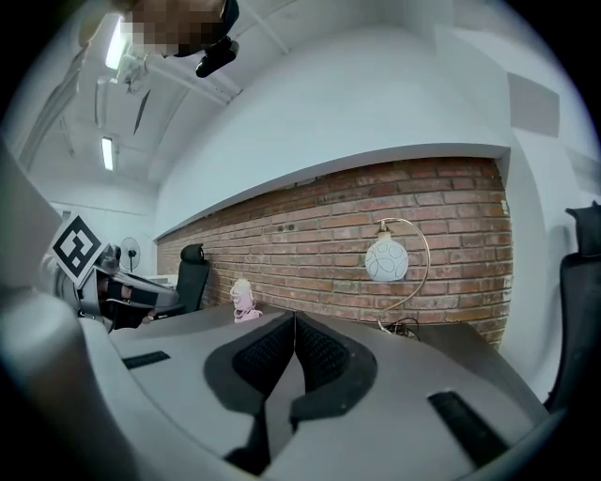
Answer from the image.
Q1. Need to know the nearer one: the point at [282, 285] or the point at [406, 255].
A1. Looking at the point at [282, 285] and the point at [406, 255], the camera sits closer to the point at [406, 255].

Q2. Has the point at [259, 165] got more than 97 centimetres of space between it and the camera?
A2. No

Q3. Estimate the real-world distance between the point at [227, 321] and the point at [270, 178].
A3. The distance from the point at [227, 321] to the point at [270, 178] is 70.0 centimetres.

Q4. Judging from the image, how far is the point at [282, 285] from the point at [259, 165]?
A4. The distance separating the point at [282, 285] and the point at [259, 165] is roughly 65.9 centimetres.

